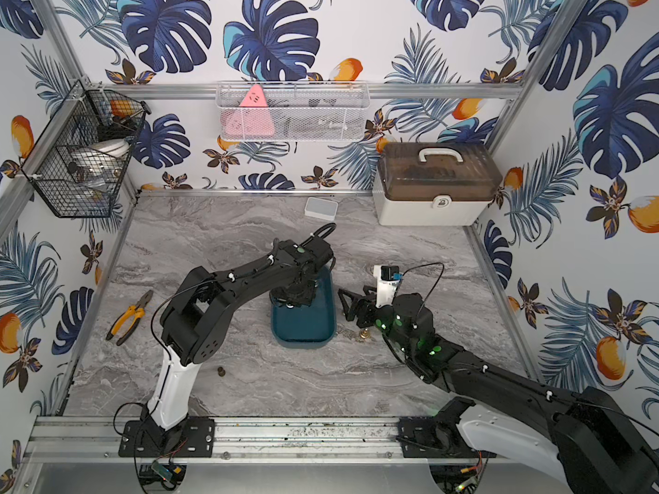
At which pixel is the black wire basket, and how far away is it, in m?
(79, 164), 0.829 m
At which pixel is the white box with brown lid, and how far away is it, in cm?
(416, 184), 104.6 cm
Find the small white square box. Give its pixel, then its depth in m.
(322, 208), 1.174 m
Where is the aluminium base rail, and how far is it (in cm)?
(259, 438), 77.3 cm
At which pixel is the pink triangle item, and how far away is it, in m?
(249, 120), 0.899 m
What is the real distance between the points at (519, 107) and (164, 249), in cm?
111.8
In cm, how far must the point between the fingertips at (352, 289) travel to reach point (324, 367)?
20.9
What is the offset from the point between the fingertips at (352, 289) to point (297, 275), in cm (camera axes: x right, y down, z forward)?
-14.2, -5.5, -17.1
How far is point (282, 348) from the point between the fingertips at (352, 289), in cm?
23.8
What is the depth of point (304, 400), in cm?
81.4
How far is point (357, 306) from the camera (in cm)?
75.2
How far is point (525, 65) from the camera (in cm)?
91.2
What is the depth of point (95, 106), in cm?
96.5
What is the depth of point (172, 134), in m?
1.09
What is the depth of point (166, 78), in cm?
94.6
